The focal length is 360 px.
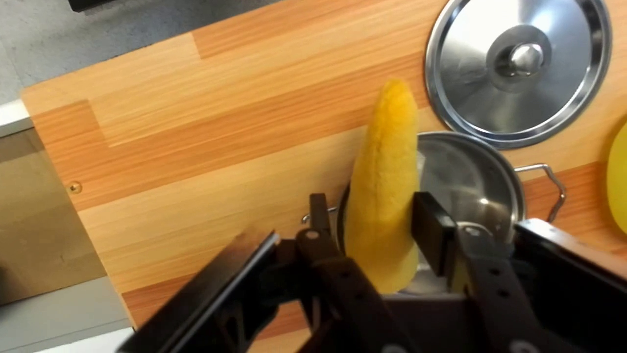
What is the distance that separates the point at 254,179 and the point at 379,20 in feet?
0.38

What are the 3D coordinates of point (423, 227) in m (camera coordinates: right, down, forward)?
(0.042, 0.019, 0.137)

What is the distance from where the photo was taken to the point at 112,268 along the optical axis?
0.23 m

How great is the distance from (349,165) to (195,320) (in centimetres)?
14.9

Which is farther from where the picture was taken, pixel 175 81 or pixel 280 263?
pixel 175 81

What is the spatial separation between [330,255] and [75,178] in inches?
7.17

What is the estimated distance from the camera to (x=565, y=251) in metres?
0.11

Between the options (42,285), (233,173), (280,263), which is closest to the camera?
(280,263)

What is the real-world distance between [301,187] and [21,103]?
177 millimetres

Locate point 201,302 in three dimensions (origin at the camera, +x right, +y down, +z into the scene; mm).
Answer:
(-26, 29, 84)

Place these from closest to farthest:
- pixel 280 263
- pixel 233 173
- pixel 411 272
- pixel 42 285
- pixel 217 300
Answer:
1. pixel 217 300
2. pixel 280 263
3. pixel 411 272
4. pixel 233 173
5. pixel 42 285

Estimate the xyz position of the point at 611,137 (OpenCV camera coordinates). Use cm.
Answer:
(17.4, -2.3, 21.0)

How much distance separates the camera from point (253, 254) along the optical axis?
0.345ft

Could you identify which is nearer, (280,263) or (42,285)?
(280,263)

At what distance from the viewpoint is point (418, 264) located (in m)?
0.13

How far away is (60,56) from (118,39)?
0.426 feet

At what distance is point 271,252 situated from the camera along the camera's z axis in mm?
113

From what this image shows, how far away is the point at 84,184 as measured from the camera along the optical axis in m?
0.22

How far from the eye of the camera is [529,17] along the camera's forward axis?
0.19m

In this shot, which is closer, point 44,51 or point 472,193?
point 472,193

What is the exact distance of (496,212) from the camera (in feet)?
0.69

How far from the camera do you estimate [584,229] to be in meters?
0.23

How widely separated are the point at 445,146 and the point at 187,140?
0.15 m
